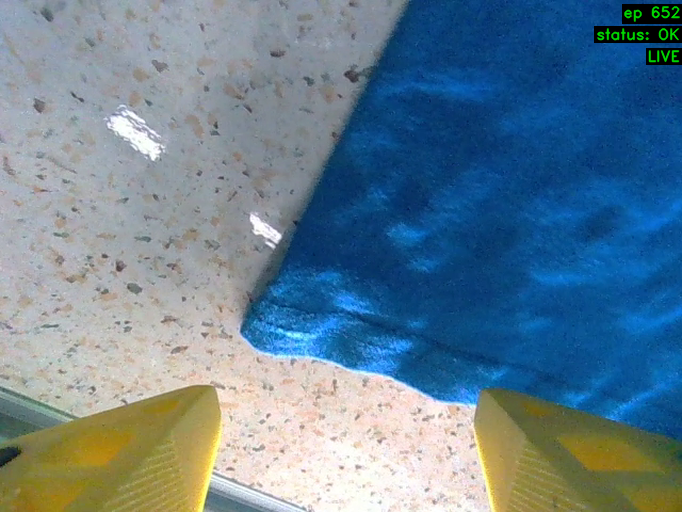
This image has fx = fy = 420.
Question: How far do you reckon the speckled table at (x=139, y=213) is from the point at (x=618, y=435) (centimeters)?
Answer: 10.5 cm

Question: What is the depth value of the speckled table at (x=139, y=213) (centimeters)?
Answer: 9.6 cm

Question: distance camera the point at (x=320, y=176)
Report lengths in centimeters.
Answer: 9.3 cm

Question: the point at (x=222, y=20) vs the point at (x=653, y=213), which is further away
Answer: the point at (x=653, y=213)

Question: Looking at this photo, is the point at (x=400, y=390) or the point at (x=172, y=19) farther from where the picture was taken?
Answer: the point at (x=400, y=390)

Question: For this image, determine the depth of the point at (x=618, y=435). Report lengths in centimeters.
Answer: 6.9 cm

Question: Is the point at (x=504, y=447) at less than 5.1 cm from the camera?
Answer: no

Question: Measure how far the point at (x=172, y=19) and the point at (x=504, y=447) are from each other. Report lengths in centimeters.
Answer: 10.1 cm

